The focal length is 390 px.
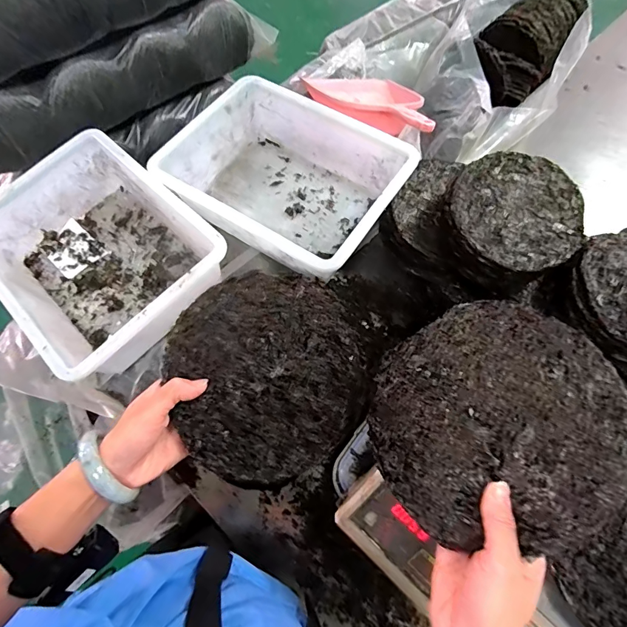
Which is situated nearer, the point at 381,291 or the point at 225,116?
the point at 225,116

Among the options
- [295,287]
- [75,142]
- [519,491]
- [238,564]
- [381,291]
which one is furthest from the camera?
[381,291]

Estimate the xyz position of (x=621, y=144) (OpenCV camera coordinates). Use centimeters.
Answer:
(86.0, -47.1, 109.9)

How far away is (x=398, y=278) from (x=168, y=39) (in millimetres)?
905

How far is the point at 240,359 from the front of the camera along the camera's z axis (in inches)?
15.25

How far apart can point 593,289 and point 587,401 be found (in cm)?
36.9

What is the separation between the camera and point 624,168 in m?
1.06

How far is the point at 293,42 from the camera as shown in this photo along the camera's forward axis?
2.16 metres

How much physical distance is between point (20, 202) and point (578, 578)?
0.92 metres

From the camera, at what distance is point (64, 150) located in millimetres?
661

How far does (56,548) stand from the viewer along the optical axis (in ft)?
1.08

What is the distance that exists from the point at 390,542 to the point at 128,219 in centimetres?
67.3

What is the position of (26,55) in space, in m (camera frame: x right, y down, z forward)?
(-0.677, -0.608, 0.927)

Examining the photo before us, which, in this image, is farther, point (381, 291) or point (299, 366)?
point (381, 291)

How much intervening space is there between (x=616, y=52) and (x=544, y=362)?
1421mm

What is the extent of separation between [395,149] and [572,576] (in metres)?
0.61

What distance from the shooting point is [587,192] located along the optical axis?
3.269 ft

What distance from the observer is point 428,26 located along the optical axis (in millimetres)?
1097

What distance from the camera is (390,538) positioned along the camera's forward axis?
0.50m

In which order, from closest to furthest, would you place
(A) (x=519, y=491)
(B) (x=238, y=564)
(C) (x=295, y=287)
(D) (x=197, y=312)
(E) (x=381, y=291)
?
(A) (x=519, y=491), (D) (x=197, y=312), (C) (x=295, y=287), (B) (x=238, y=564), (E) (x=381, y=291)

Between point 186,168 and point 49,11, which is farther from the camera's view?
point 49,11

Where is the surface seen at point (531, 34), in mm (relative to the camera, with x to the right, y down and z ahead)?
(573, -732, 1032)

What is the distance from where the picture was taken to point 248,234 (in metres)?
0.67
